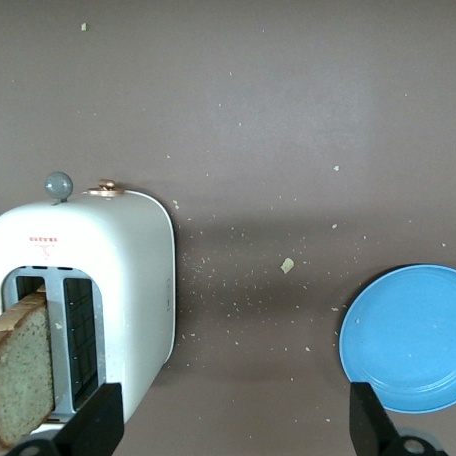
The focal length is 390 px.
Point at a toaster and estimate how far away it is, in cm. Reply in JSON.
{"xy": [97, 245], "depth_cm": 32.1}
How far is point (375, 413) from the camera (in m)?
0.123
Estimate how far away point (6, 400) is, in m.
0.290
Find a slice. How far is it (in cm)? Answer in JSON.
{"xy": [6, 369], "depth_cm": 28.9}
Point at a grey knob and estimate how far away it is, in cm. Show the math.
Location: (57, 184)
Edge pixels: (49, 176), (68, 195)
Span in pixels = sqrt((68 - 49)**2 + (195 - 176)**2) = 27 px
Actual span ~ 2.3 cm
Depth = focal length * actual span / span in pixels = 390 * 2.3 / 27 = 33.2 cm
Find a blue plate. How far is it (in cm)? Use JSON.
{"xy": [420, 337], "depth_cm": 49.6}
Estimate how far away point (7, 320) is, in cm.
30.1
